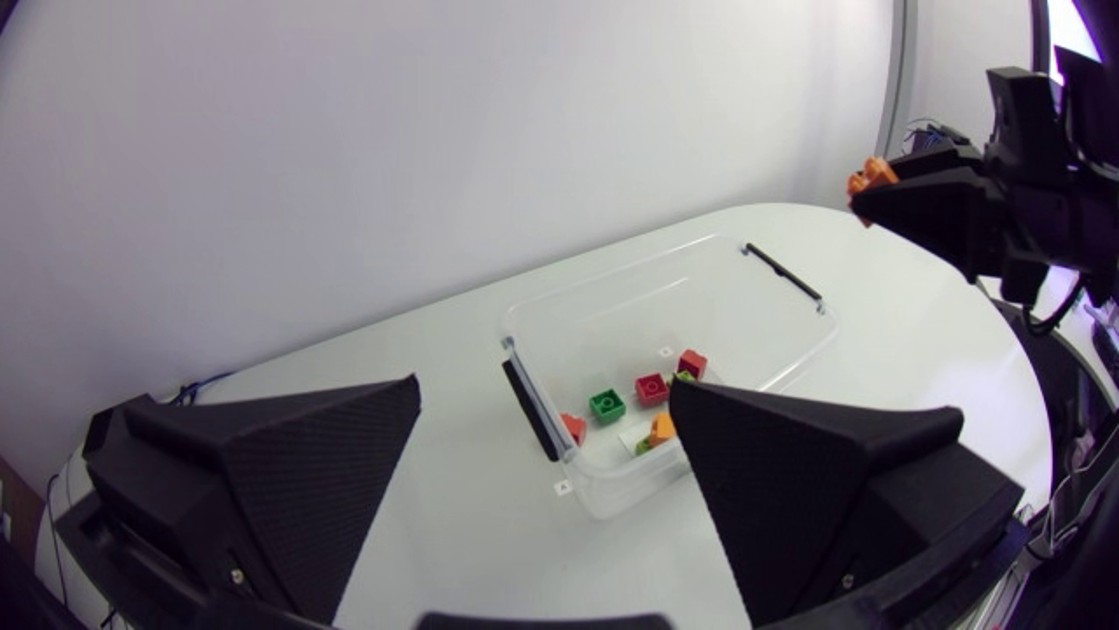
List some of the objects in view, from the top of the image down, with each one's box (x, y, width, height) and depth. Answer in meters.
clear plastic container: [504, 234, 334, 284]; 0.397 m
red toy block: [677, 350, 31, 30]; 0.453 m
red toy block: [635, 373, 35, 33]; 0.453 m
green toy block: [589, 388, 37, 37]; 0.435 m

